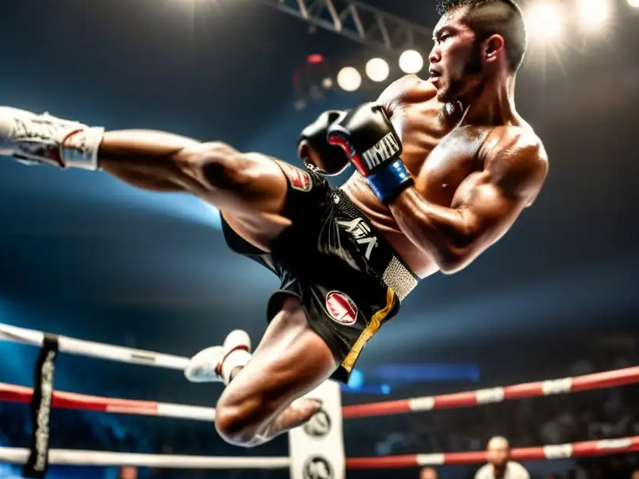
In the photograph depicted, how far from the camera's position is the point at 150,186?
1466 mm

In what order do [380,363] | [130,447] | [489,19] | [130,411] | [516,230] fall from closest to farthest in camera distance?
[489,19] → [130,411] → [130,447] → [516,230] → [380,363]

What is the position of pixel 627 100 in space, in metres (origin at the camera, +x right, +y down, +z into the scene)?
(2.69, -1.21, 6.06)

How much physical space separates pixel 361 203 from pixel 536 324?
7756 millimetres

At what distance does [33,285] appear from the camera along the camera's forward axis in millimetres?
8008

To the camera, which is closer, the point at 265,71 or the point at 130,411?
the point at 130,411

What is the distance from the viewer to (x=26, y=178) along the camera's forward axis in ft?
23.4

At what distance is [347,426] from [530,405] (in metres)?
1.94

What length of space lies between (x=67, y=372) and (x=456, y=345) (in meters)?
4.99

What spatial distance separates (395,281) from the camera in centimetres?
188

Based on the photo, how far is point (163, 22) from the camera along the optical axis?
5735mm

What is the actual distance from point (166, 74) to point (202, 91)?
51 cm

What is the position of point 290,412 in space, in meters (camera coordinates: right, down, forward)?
(-0.09, 0.53, 2.11)

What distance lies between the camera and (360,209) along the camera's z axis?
1.88 m

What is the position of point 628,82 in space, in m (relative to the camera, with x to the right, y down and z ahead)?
(2.59, -1.31, 5.82)

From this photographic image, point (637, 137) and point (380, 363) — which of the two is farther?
point (380, 363)

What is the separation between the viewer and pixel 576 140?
6566mm

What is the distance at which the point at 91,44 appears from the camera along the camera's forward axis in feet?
19.6

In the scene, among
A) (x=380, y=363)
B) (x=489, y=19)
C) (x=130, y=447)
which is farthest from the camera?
(x=380, y=363)

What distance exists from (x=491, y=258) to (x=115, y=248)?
14.8ft

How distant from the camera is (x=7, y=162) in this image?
22.6 ft

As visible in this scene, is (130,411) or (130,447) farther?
(130,447)

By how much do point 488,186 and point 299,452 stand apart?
2.33m
